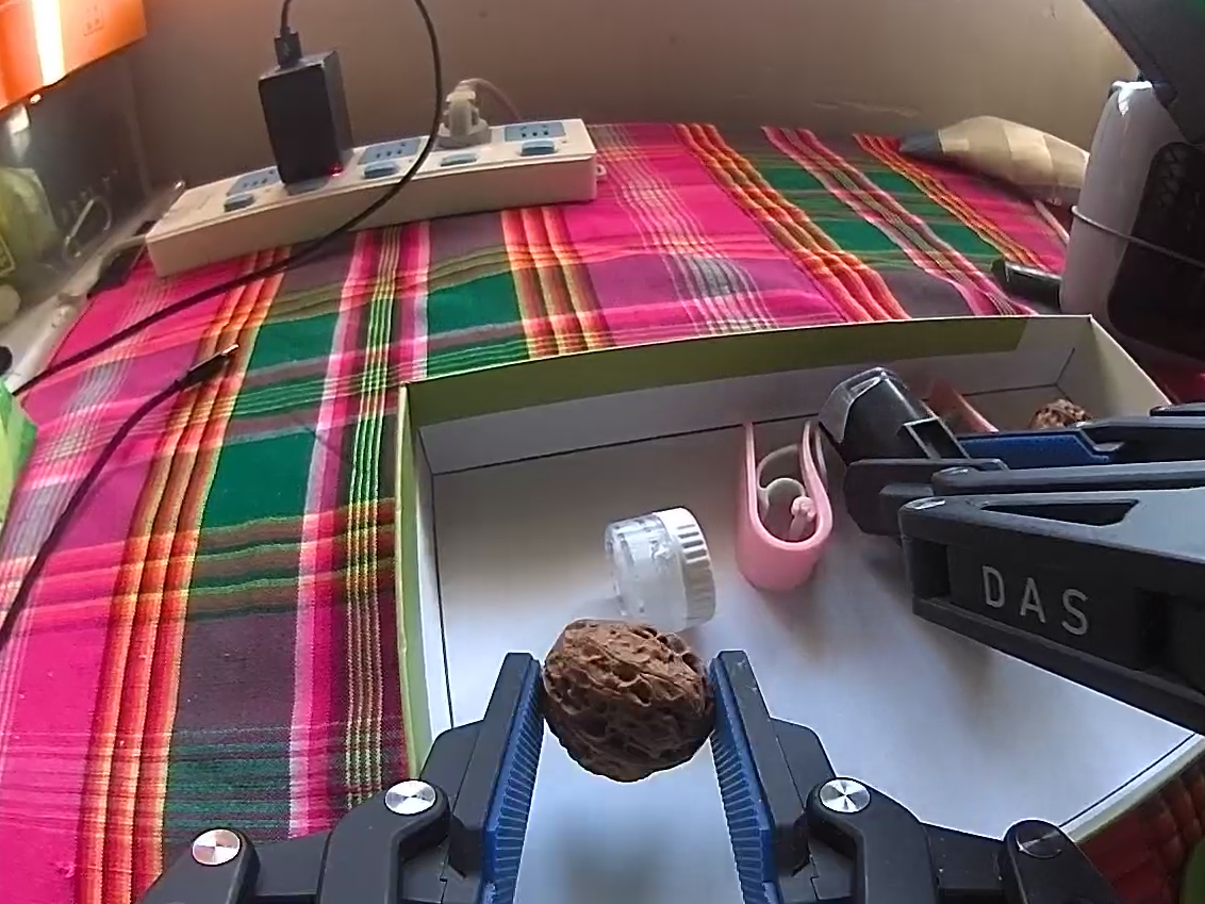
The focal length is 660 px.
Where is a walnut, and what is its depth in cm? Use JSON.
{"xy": [625, 686], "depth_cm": 10.3}
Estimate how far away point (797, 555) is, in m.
0.15
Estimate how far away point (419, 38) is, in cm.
38.1
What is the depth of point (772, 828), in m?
0.07
